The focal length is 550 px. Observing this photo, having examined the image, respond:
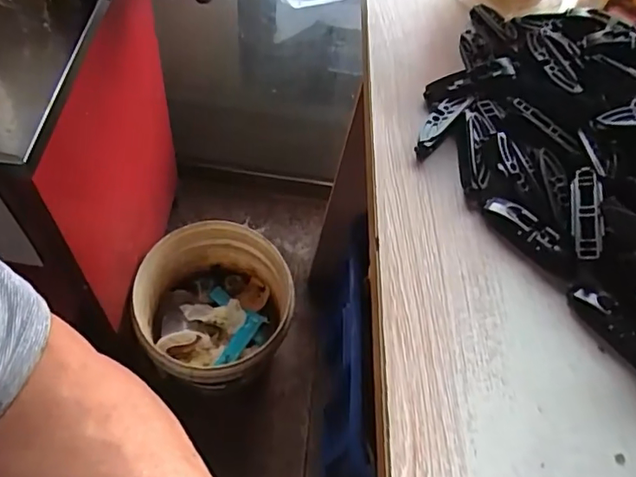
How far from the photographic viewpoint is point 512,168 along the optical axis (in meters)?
0.412

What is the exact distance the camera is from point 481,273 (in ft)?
1.296

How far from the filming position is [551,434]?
0.351 meters

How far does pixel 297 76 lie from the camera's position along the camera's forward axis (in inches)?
46.13

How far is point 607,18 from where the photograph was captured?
0.500m

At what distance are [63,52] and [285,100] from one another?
74.3cm

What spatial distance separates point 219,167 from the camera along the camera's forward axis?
1241mm

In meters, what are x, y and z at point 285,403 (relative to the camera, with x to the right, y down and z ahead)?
(-0.064, 0.302, 1.060)

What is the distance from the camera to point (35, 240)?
21.26 inches

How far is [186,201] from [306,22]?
481 millimetres

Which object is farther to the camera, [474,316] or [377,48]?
[377,48]

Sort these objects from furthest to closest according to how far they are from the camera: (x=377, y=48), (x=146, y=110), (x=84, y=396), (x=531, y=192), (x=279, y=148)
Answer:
(x=279, y=148) > (x=146, y=110) > (x=377, y=48) > (x=531, y=192) > (x=84, y=396)

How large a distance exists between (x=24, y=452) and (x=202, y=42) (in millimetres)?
920

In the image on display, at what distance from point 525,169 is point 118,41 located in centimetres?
50.3

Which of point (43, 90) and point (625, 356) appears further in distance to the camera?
point (43, 90)

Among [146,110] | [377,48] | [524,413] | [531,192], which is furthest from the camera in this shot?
[146,110]

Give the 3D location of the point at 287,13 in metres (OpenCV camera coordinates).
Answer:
(-0.061, -0.447, 1.032)

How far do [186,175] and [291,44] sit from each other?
1.266 ft

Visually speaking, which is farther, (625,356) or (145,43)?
(145,43)

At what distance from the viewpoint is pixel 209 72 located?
1168 millimetres

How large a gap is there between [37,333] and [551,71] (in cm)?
43.1

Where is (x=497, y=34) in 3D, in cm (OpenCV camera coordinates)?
(15.9, -18.3, 47.5)

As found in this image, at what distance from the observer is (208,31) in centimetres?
100.6
